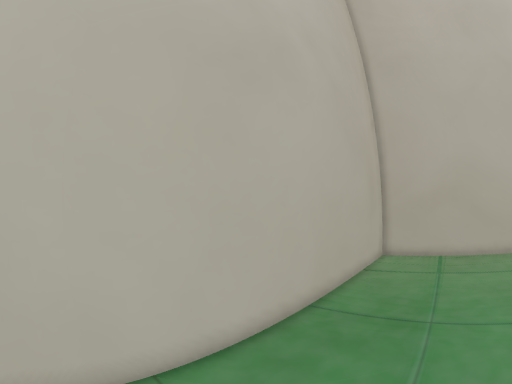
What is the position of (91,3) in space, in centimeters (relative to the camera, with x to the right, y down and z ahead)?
(-19.9, -22.8, 18.9)

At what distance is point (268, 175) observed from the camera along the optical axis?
402 mm

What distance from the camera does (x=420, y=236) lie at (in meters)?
0.800

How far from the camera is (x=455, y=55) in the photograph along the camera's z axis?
67.0cm

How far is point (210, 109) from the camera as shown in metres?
0.323

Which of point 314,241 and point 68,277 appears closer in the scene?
point 68,277

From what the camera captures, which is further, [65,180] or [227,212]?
[227,212]

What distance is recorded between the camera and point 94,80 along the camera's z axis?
20.6cm

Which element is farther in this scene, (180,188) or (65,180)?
(180,188)

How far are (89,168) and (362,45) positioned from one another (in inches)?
48.27

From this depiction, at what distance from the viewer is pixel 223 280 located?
0.318 meters

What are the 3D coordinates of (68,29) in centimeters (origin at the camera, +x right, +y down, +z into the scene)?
(-20.7, -18.0, 17.5)

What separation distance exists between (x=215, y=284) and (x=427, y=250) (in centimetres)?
85.9

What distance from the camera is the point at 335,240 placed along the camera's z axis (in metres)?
0.571

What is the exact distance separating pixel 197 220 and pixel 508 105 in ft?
3.632

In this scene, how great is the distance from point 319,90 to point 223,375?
0.618m

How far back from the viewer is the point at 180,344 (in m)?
0.257

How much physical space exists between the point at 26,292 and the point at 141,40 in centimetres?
30.6

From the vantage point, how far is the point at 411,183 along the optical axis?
2.748 ft

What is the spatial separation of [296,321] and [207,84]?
41.2 cm

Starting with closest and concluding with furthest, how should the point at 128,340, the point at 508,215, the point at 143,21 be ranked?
the point at 128,340 → the point at 143,21 → the point at 508,215

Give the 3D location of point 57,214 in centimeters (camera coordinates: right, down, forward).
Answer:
(-18.5, 2.1, 17.8)

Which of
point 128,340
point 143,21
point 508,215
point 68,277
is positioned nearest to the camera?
point 68,277
